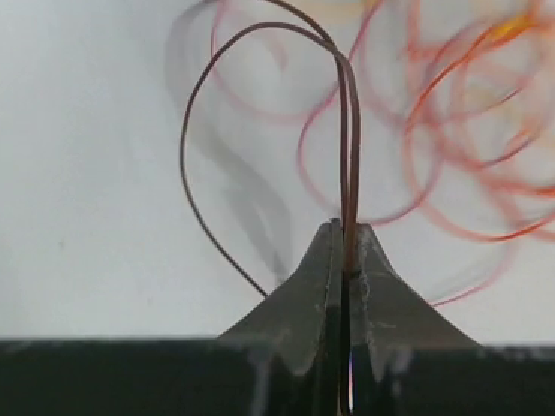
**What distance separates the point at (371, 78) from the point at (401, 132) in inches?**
1.2 in.

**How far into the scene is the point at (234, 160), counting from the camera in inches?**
12.0 in.

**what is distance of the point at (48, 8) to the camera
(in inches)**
11.9 in.

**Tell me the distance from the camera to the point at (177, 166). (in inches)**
12.3 in.

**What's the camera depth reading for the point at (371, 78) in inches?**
11.1 in.

